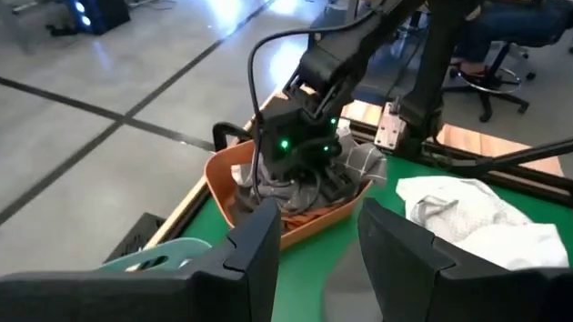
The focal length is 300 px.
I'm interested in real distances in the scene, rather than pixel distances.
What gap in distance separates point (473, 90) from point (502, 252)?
89.13 inches

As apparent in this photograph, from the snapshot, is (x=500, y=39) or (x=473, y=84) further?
(x=473, y=84)

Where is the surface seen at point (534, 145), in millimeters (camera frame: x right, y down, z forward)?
(1703, -109, 1972)

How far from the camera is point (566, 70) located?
2684 mm

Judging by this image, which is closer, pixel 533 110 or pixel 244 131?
pixel 244 131

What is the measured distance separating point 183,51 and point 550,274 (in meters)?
3.091

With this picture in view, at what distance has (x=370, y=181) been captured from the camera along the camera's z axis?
0.505 metres

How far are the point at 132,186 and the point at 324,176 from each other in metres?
1.522

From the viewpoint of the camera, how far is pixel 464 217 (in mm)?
519

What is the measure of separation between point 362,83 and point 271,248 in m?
2.347

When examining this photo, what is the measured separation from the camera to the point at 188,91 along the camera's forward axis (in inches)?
91.17

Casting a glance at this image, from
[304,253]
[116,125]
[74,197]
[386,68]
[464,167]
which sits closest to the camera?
[304,253]

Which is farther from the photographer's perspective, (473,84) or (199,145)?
(473,84)

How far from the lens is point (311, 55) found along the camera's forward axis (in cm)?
39.0

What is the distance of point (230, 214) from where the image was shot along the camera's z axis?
1.756 feet

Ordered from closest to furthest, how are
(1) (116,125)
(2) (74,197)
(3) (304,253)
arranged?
(3) (304,253) < (2) (74,197) < (1) (116,125)

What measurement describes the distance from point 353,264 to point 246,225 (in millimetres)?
468

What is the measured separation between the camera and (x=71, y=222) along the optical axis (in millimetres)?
1508

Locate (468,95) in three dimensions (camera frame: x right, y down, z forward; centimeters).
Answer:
(148.2, -52.8, 235.2)

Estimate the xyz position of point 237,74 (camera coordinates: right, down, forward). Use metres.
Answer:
(-0.413, -0.739, 2.516)

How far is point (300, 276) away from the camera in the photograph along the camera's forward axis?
49.8cm

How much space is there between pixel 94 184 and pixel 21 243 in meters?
0.411

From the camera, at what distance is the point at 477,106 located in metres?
2.257
